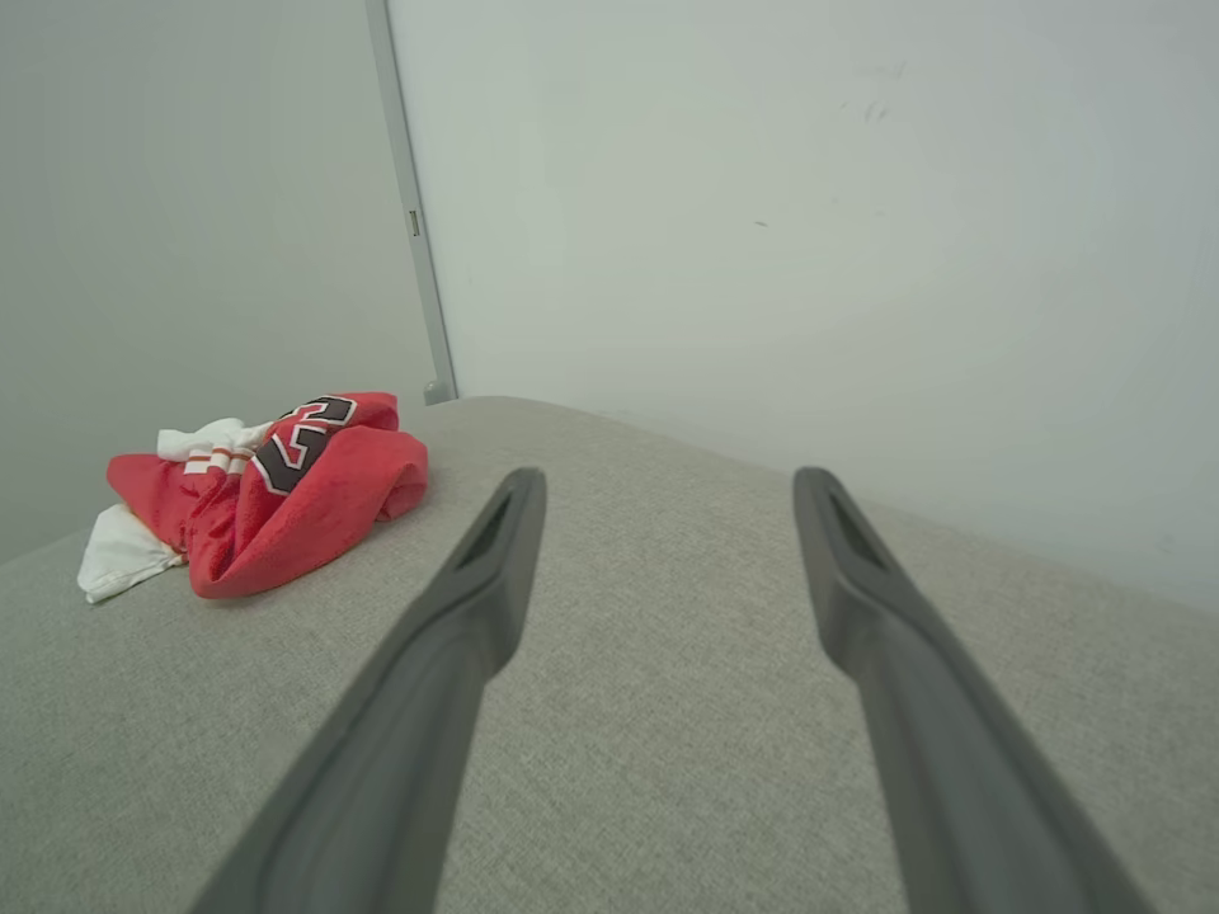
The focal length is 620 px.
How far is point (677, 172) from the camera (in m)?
0.65
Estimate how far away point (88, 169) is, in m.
0.65
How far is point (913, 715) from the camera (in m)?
0.07
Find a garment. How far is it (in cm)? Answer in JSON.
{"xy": [257, 496], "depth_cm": 35.1}
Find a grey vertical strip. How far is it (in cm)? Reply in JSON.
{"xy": [443, 357], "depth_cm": 105.0}
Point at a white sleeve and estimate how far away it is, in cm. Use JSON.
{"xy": [127, 556], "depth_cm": 36.5}
